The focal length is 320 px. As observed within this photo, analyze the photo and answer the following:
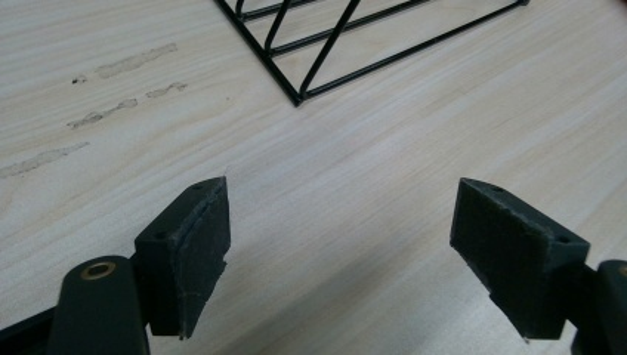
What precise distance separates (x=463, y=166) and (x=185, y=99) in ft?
0.449

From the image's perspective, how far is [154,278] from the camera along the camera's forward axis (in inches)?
2.49

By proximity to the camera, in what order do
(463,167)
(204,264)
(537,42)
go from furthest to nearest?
1. (537,42)
2. (463,167)
3. (204,264)

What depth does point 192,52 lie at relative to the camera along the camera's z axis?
165 millimetres

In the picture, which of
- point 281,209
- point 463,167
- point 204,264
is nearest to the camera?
point 204,264

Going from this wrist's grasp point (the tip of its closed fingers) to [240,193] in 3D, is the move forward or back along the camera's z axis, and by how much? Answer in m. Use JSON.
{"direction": "forward", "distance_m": 0.021}

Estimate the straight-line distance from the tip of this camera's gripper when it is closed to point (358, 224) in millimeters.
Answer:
26

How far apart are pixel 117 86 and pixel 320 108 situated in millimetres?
97

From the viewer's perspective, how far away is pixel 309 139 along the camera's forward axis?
151 mm

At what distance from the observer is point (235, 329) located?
112 millimetres

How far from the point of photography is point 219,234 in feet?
0.280

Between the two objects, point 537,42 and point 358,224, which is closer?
point 358,224

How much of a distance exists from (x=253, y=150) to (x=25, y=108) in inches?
3.97

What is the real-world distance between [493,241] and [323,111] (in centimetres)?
10.1

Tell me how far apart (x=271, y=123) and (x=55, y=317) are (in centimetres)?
11.4

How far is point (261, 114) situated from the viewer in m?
0.154

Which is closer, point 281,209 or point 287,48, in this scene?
point 281,209

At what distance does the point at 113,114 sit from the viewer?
5.66 inches

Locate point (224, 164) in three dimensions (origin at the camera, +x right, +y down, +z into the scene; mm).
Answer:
(-39, -6, 140)

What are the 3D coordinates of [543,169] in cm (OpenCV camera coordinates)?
(11.5, -0.4, 15.9)

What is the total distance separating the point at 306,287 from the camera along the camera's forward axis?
12.1cm

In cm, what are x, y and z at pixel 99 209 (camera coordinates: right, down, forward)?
(-8.4, 1.2, 12.5)

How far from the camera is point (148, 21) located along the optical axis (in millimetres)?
171

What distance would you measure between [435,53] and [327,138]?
3.62 inches

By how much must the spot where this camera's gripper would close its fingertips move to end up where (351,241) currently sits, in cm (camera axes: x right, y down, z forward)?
(0.6, 1.9, 1.8)

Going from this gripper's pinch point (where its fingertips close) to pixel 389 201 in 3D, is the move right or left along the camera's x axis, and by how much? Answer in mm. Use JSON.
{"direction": "right", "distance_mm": 24}

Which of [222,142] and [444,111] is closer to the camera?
[222,142]
